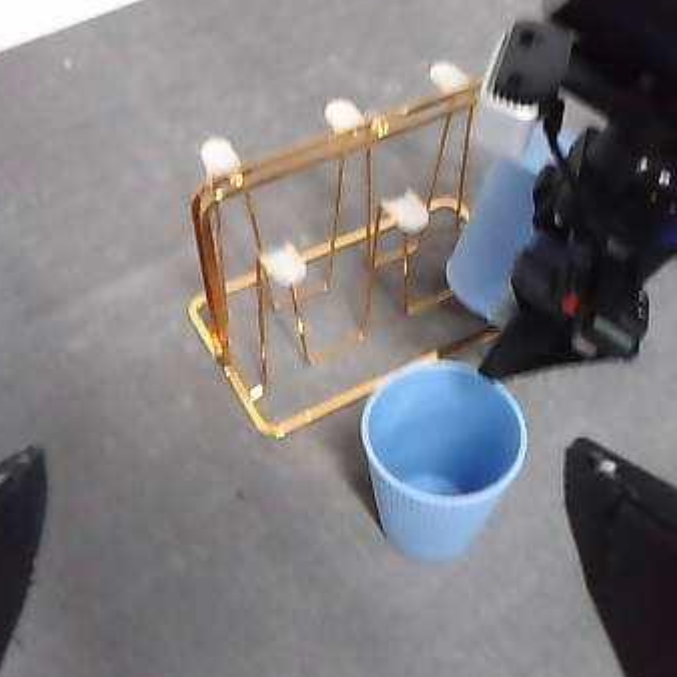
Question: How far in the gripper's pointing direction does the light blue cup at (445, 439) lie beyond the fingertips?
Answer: 34.4cm or so.

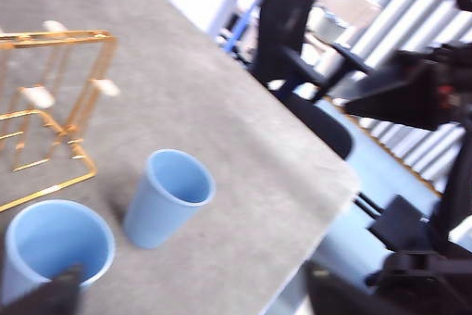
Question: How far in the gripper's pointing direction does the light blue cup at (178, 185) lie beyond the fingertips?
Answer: 34.7cm or so.

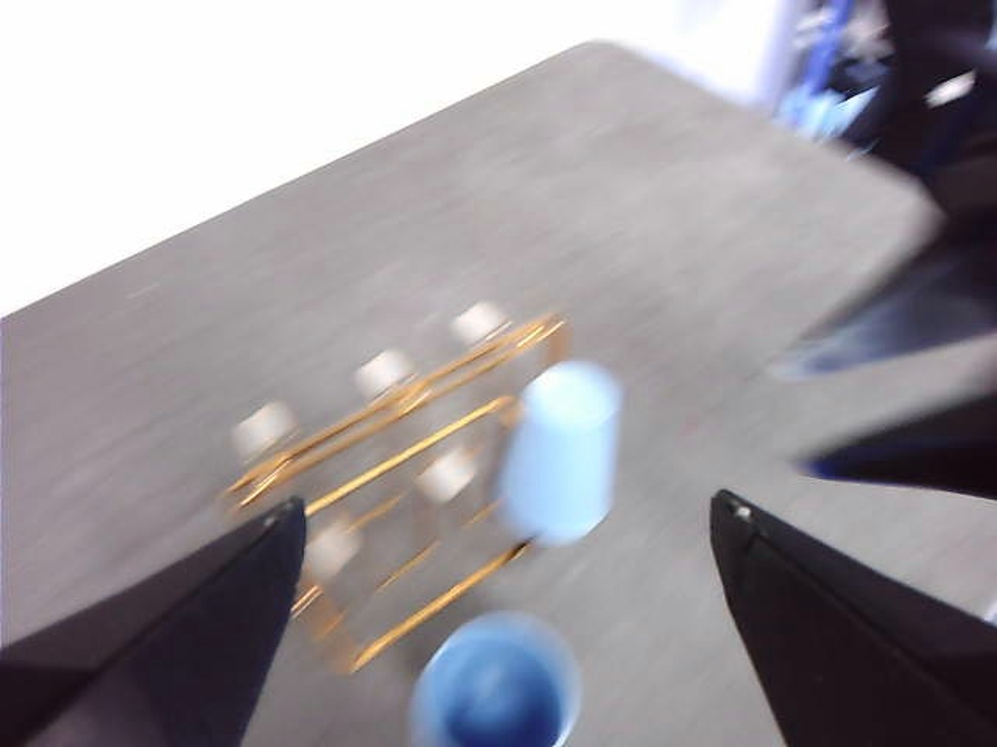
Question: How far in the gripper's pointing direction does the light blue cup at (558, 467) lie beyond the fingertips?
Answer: 30.1cm or so.

